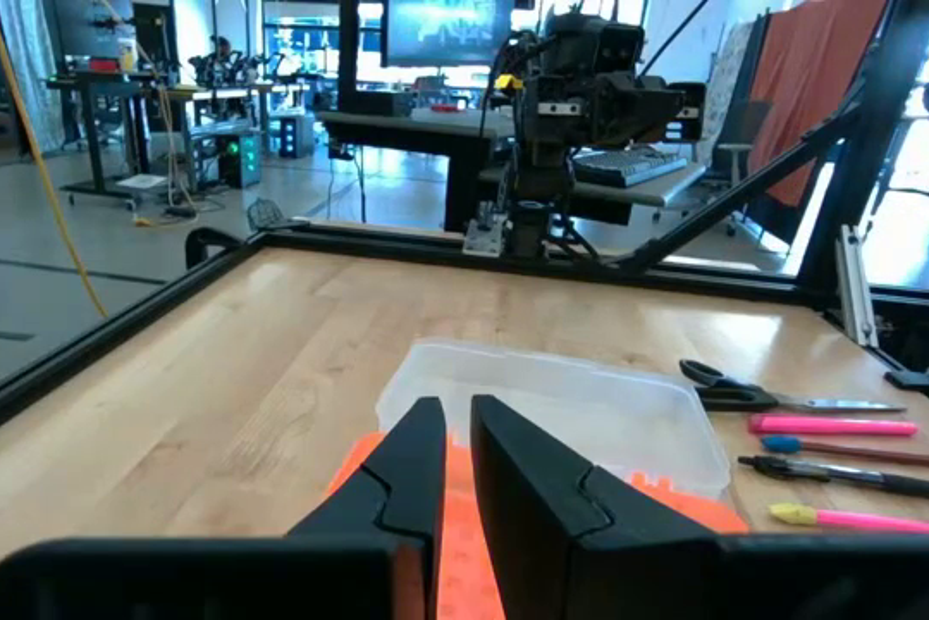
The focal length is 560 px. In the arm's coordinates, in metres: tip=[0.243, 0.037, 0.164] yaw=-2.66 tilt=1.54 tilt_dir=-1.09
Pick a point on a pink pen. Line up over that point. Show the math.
Pink pen: at (766, 424)
Spot straight below the gripper: below the picture
Gap right in the picture ≈ 0.284 m
Gap up in the picture ≈ 0.277 m
Picture right, in the arm's axes = (cos(yaw), sin(yaw)) = (cos(-2.66), sin(-2.66)) = (-0.886, -0.463)
Picture up, in the arm's axes = (-sin(yaw), cos(yaw)) = (0.463, -0.886)
Move = gap right * picture right + gap up * picture up = 0.284 * (-0.886, -0.463) + 0.277 * (0.463, -0.886) = (-0.123, -0.377) m
Target = tip + move = (0.243, 0.037) + (-0.123, -0.377) = (0.120, -0.340) m
Distance to move = sqrt((-0.123)^2 + (-0.377)^2) = 0.397 m
Lined up to begin with (within 0.02 m)? 0.397 >= 0.02, so no
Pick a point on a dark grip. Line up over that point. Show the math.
Dark grip: at (904, 484)
Spot straight below the gripper: below the picture
Gap right in the picture ≈ 0.335 m
Gap up in the picture ≈ 0.210 m
Picture right, in the arm's axes = (cos(yaw), sin(yaw)) = (cos(-2.66), sin(-2.66)) = (-0.886, -0.463)
Picture up, in the arm's axes = (-sin(yaw), cos(yaw)) = (0.463, -0.886)
Move = gap right * picture right + gap up * picture up = 0.335 * (-0.886, -0.463) + 0.210 * (0.463, -0.886) = (-0.200, -0.341) m
Target = tip + move = (0.243, 0.037) + (-0.200, -0.341) = (0.043, -0.304) m
Distance to move = sqrt((-0.200)^2 + (-0.341)^2) = 0.395 m
Lined up to begin with (within 0.02 m)? 0.395 >= 0.02, so no
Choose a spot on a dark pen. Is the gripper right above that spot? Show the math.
Dark pen: at (781, 467)
Spot straight below the gripper: below the picture
Gap right in the picture ≈ 0.261 m
Gap up in the picture ≈ 0.223 m
Picture right, in the arm's axes = (cos(yaw), sin(yaw)) = (cos(-2.66), sin(-2.66)) = (-0.886, -0.463)
Picture up, in the arm's axes = (-sin(yaw), cos(yaw)) = (0.463, -0.886)
Move = gap right * picture right + gap up * picture up = 0.261 * (-0.886, -0.463) + 0.223 * (0.463, -0.886) = (-0.128, -0.318) m
Target = tip + move = (0.243, 0.037) + (-0.128, -0.318) = (0.115, -0.281) m
Distance to move = sqrt((-0.128)^2 + (-0.318)^2) = 0.343 m
Lined up (within 0.02 m)? 0.343 >= 0.02, so no
